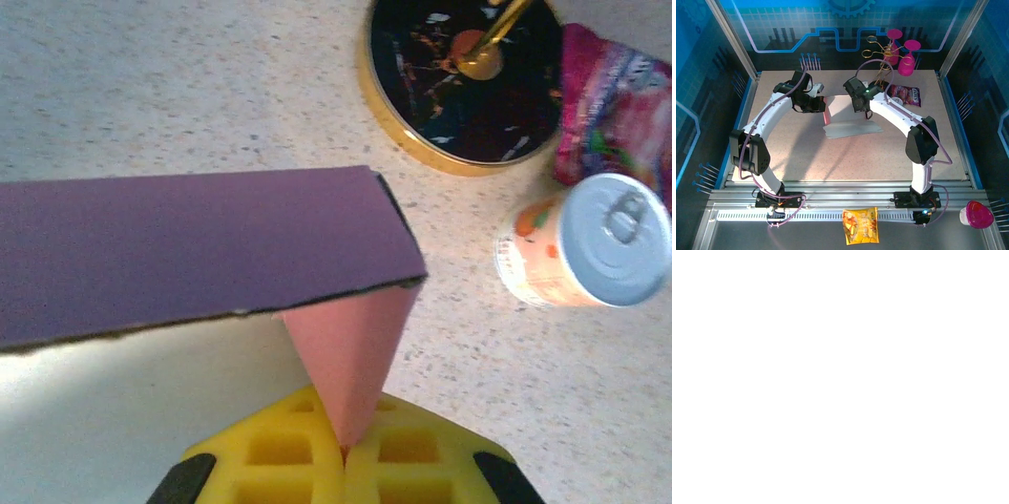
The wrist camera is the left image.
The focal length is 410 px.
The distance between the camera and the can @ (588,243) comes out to 8.7 in.
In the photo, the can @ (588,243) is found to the right of the gripper.
